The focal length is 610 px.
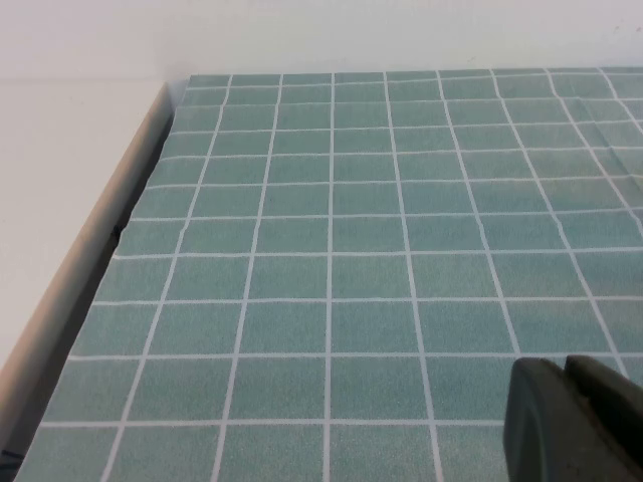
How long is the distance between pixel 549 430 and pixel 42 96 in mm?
584

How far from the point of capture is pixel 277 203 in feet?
1.373

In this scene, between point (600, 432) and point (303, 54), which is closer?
point (600, 432)

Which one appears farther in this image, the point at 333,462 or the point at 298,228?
the point at 298,228

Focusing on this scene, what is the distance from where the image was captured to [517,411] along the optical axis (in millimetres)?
108

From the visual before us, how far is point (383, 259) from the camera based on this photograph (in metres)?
0.368

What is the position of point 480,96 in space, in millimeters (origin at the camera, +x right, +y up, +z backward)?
(135, 132, -531)

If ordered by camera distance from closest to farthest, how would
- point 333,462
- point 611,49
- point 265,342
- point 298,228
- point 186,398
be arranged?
point 333,462 < point 186,398 < point 265,342 < point 298,228 < point 611,49

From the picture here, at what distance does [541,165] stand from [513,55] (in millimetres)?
169

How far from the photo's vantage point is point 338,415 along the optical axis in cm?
28.4

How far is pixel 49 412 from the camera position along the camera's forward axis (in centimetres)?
29.0

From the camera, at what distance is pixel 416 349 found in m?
0.312

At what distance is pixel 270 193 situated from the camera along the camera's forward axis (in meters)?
0.427

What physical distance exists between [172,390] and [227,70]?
374 mm

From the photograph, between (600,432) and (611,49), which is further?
(611,49)

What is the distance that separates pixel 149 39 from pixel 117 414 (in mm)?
394

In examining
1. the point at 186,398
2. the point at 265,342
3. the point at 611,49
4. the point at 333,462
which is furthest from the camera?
the point at 611,49

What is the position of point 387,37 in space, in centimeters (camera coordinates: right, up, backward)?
(5.7, 19.3, -55.8)

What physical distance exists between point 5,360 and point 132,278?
8.0 centimetres

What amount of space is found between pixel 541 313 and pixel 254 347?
154 millimetres

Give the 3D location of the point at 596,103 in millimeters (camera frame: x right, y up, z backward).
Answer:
(227, 121, -514)

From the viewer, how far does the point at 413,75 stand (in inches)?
22.40

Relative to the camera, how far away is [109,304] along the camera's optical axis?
34.6cm
